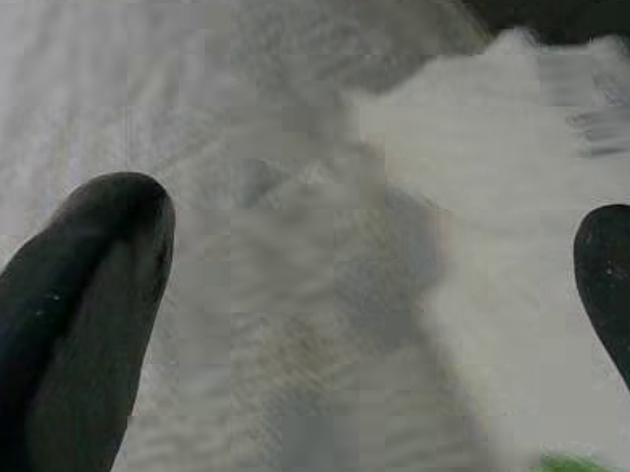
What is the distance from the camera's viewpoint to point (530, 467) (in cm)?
38.0

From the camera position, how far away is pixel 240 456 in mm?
457

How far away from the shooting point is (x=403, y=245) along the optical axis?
577mm

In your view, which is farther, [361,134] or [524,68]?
[361,134]

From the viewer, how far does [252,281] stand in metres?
0.57

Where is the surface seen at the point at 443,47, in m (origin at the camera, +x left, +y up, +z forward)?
(-0.192, 0.281, 0.946)

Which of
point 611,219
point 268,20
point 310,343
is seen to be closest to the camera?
point 611,219

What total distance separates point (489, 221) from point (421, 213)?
0.07 m

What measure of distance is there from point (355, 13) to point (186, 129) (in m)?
0.41

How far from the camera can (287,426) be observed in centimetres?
47.9

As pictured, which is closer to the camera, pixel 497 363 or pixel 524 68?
pixel 497 363

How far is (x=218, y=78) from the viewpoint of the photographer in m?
0.80

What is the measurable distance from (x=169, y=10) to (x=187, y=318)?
0.55m

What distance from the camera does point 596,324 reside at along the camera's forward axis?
10.0 cm

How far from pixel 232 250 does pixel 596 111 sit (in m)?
0.34

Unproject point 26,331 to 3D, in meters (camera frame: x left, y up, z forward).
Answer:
(0.028, -0.009, 0.065)

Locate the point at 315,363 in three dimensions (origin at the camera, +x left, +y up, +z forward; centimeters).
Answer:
(0.0, -9.9, 52.1)

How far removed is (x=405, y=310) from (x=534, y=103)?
20.7cm

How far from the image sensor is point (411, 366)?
53.2cm

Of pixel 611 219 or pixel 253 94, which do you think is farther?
pixel 253 94

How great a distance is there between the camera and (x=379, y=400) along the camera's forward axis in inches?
19.90

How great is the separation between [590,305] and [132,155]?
620 millimetres

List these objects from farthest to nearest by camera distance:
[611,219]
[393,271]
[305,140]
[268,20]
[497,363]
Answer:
1. [268,20]
2. [305,140]
3. [393,271]
4. [497,363]
5. [611,219]
